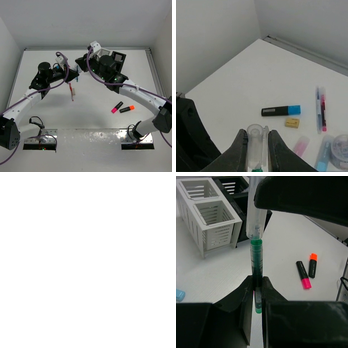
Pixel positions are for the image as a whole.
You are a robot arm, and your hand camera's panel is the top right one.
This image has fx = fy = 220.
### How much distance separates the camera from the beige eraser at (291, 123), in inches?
21.7 in

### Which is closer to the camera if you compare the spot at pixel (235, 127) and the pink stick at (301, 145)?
the pink stick at (301, 145)

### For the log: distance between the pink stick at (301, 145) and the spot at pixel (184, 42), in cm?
51.1 cm

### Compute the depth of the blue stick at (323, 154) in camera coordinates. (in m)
0.476 m

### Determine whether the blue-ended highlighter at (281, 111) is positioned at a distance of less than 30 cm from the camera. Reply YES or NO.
NO

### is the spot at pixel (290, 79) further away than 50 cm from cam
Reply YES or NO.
YES

